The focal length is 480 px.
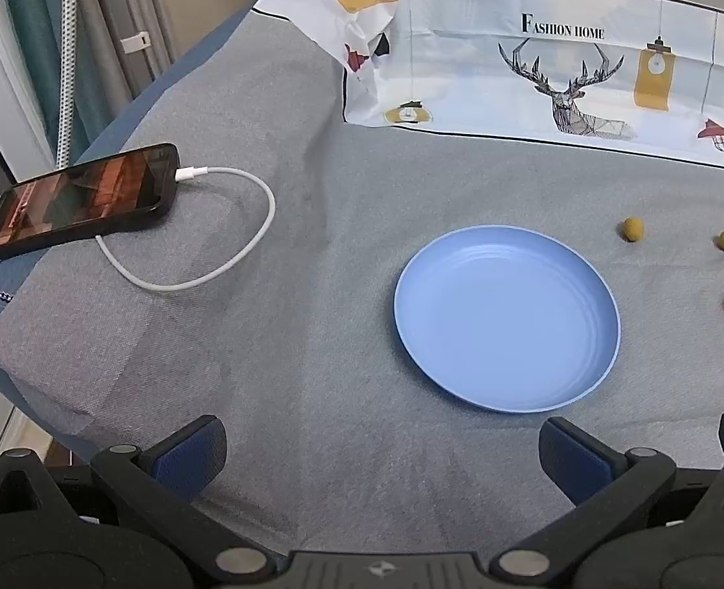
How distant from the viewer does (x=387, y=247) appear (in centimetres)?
47.2

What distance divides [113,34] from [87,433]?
0.764m

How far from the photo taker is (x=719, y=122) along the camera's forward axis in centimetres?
56.5

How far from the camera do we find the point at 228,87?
401 mm

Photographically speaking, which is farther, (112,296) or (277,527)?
(277,527)

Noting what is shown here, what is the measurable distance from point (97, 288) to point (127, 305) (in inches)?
0.96

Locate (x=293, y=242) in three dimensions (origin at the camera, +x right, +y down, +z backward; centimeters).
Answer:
(-5.9, -4.5, -41.1)

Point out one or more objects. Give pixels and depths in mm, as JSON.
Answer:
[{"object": "grey bed cover", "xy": [283, 234], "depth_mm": 398}]

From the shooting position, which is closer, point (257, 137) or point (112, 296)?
point (112, 296)

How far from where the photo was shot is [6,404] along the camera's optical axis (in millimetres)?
827

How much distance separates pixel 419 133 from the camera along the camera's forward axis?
0.591 meters

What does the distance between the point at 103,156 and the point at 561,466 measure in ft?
1.236

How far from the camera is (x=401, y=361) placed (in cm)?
38.6

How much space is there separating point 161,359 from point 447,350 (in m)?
0.224

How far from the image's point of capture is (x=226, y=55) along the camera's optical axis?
432 mm

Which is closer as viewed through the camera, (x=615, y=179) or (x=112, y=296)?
(x=112, y=296)

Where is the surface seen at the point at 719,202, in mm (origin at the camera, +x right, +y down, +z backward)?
(453, -121, -482)

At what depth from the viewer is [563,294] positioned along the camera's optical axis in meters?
0.411
